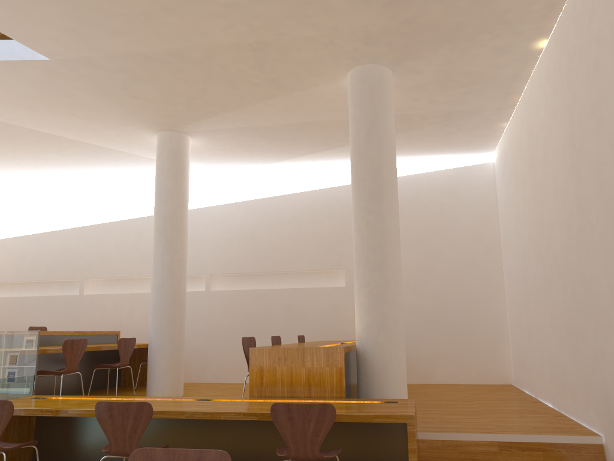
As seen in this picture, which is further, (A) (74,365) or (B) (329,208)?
(B) (329,208)

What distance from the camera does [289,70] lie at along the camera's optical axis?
512cm

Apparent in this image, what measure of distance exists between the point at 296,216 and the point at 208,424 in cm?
444

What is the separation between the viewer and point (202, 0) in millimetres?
4030

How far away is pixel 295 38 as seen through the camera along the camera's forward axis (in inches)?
180

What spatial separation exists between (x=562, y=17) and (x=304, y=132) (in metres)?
3.36

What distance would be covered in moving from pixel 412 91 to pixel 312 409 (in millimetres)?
3662

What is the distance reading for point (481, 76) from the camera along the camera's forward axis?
5.18m

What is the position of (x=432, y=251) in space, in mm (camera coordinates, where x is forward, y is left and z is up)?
(7686, -1807, -308)

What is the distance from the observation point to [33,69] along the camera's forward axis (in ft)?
17.4

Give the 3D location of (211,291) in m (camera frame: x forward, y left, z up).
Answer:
(8.26, 1.48, -0.95)

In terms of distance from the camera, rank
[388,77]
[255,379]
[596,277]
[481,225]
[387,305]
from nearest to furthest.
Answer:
[596,277]
[255,379]
[387,305]
[388,77]
[481,225]

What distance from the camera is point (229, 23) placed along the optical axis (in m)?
4.35

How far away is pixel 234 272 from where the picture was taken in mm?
8242

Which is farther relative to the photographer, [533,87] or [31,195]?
[31,195]

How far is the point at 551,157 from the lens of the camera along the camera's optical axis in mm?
4593

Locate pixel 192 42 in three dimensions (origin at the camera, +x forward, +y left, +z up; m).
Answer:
(4.69, 1.01, 1.65)

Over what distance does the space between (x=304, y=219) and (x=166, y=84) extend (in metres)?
3.30

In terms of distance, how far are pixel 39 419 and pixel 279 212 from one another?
462 centimetres

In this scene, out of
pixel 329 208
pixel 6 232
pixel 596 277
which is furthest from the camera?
pixel 6 232

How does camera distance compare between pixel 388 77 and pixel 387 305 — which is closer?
pixel 387 305

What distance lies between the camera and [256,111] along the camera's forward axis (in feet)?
20.0

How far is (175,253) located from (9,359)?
2.28 m
